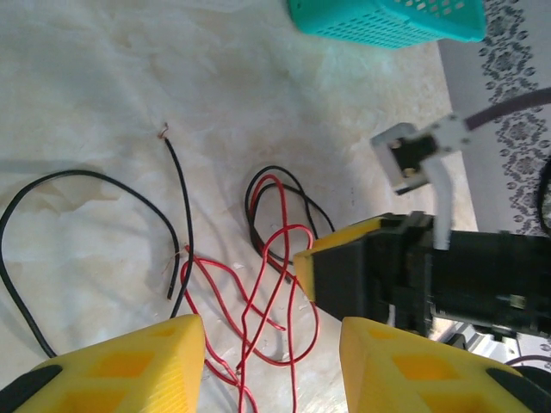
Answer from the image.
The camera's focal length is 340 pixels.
You point straight at the teal basket at [336, 16] after moving 5.7 cm to the right and 9.5 cm up.
Relative to the camera, the teal basket at [336, 16] sits at a depth of 30.5 cm.
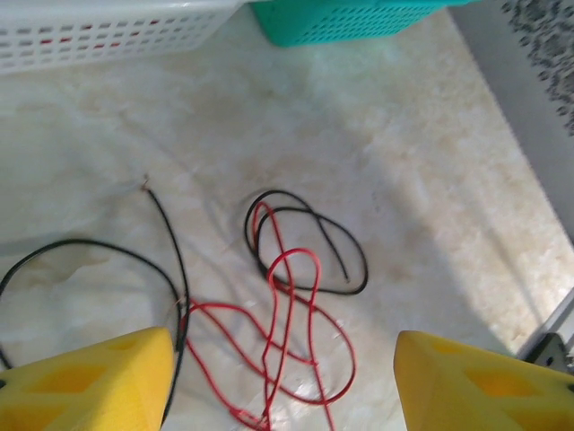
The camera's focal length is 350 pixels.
You point straight at the teal basket at [291, 22] after moving 0.7 cm to the right and 9.1 cm up.
Relative to the camera, the teal basket at [291, 22] sits at a depth of 30.9 cm.
